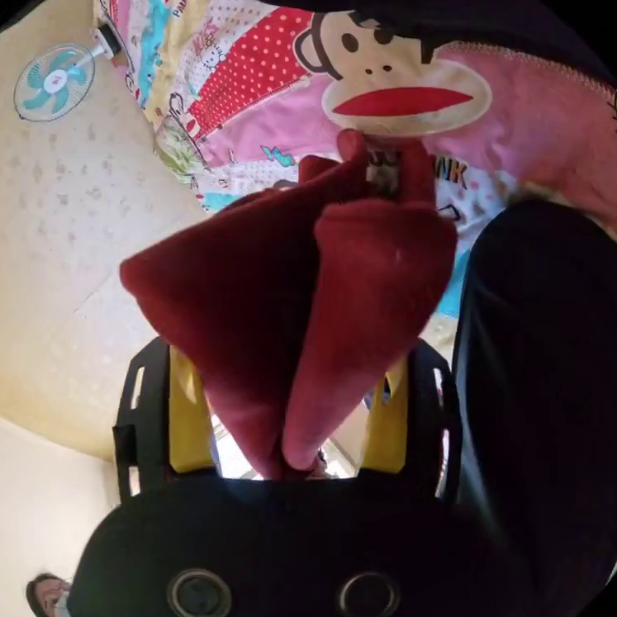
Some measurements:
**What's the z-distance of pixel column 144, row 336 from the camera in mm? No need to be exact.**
Along the camera's viewing axis, pixel column 144, row 336 is 1335mm out.

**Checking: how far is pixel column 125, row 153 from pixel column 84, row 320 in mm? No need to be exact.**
distance from pixel column 125, row 153 to pixel column 84, row 320 is roughly 1011mm

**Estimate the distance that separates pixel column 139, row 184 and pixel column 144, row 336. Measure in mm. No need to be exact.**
The straight-line distance between pixel column 139, row 184 and pixel column 144, row 336 is 994mm.

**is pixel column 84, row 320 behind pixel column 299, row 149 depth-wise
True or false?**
true

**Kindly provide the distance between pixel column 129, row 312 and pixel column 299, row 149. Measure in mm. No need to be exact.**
Measured in 3D, the distance from pixel column 129, row 312 to pixel column 299, row 149 is 1450mm.

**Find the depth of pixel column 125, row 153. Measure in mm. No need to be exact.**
Pixel column 125, row 153 has a depth from the camera of 776mm.

